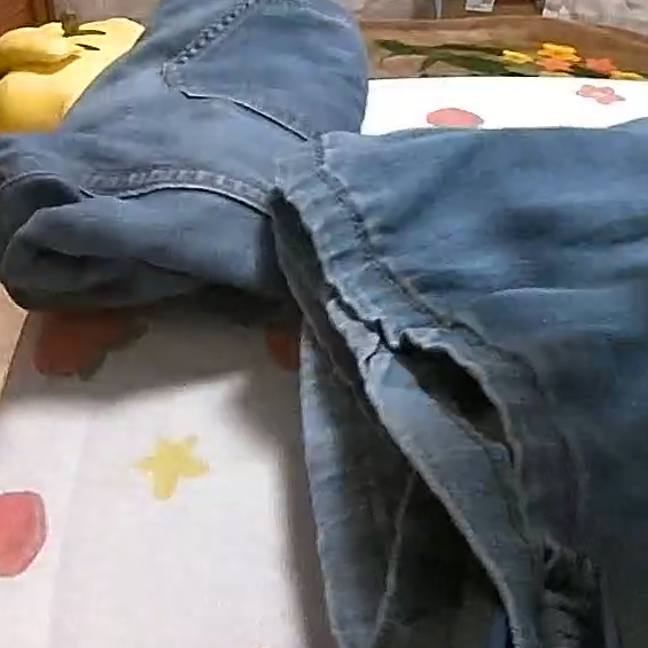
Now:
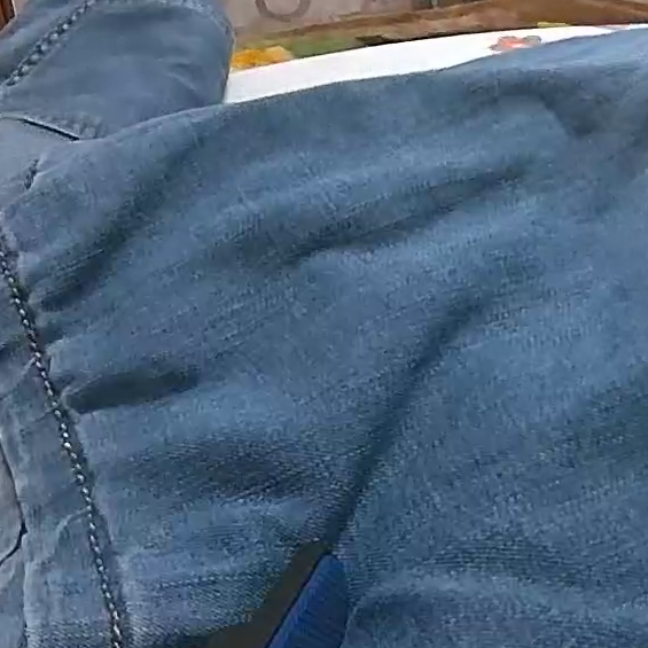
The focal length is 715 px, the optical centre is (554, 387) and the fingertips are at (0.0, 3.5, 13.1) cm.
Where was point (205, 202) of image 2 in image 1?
[488, 192]
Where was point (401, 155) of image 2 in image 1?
[618, 187]
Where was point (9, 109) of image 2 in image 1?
[212, 89]
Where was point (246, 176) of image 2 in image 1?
[514, 180]
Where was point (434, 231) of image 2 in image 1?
[643, 247]
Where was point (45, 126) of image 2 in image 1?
[257, 112]
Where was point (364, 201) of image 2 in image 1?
[605, 218]
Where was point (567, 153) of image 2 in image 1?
out of view
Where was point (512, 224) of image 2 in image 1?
out of view
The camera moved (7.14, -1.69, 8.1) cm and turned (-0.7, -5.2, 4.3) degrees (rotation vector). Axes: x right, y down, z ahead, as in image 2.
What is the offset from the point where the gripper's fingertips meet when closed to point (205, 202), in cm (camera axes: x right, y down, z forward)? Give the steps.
Same point in image 1: (488, 192)
Lens distortion: too large to triangulate
Depth: about 14.3 cm
Right of the camera: about -7.8 cm
Down from the camera: about -4.2 cm
From the fingertips = (right, down, depth) - fingertips = (-7.8, -4.2, 14.3) - (0.0, 3.5, 13.1) = (-7.8, -7.7, 1.2) cm
Would the fingertips close on that exact spot? no
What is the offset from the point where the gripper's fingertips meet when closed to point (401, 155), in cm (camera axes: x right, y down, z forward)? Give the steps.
Same point in image 1: (618, 187)
Lens distortion: large, but it mostly cancels out here
Corrected for the turn = (618, 187) rotated by (0.7, 5.2, -4.3) degrees = (669, 168)
Disparity in x = 669 - 401 = 268 px
Pixels from centre = 669 - 554 = 115 px
Depth = (focal length * move right - pixels from centre * move ahead) / disparity = (715 * 7.14 - 115 * 8.1) / 268 = (5105.1 - 931.5) / 268 = 4173.6 / 268 = 15.6 cm
Right of the camera: about -3.5 cm
Down from the camera: about -5.4 cm
From the fingertips = (right, down, depth) - fingertips = (-3.5, -5.4, 15.6) - (0.0, 3.5, 13.1) = (-3.5, -8.9, 2.5) cm
Would the fingertips close on that exact spot? no
